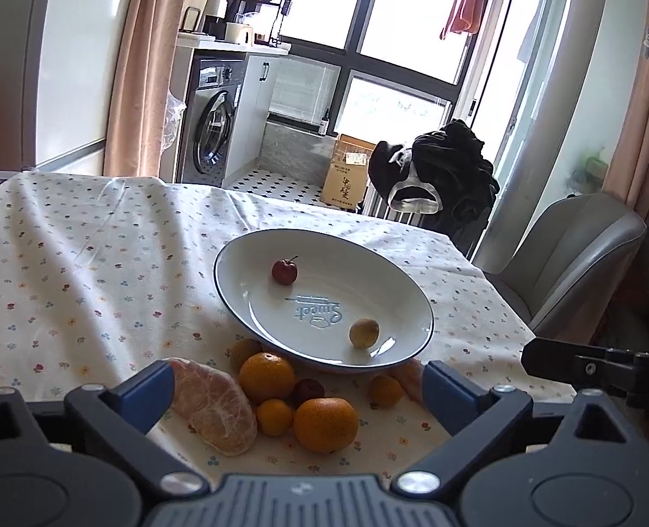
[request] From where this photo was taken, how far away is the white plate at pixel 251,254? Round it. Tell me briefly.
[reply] Around 0.41m.
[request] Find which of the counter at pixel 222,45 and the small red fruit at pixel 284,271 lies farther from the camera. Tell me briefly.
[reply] The counter is farther.
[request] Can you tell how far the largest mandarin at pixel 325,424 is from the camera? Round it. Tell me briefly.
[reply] Its depth is about 0.25m.
